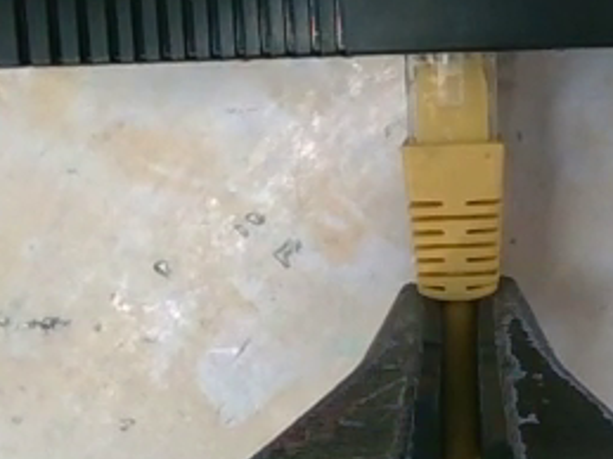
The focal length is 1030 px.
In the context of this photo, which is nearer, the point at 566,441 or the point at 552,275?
the point at 566,441

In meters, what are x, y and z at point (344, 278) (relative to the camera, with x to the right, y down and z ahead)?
(0.006, 0.007, 0.154)

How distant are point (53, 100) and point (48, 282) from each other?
0.090ft

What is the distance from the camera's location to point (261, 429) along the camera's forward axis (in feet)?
0.529

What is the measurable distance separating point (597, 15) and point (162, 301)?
7.9 cm

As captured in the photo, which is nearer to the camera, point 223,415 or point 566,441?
point 566,441

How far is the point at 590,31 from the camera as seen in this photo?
0.378ft

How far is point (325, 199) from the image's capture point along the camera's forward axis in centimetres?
15.2

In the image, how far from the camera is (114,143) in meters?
0.157

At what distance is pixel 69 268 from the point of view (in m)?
0.162

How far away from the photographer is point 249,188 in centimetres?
15.4

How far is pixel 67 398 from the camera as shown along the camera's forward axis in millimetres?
166

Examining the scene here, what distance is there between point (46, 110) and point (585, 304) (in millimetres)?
84

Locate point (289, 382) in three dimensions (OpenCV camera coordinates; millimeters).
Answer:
(-2, 23, 159)

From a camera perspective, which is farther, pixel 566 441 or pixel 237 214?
pixel 237 214

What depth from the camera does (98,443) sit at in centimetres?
16.7

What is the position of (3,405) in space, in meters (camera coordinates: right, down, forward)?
(-0.045, 0.026, 0.169)

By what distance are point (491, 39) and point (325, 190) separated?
0.042m

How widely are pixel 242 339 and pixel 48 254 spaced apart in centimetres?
3.1

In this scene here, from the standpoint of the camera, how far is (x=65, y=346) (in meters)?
0.165

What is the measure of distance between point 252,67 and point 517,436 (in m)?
0.080
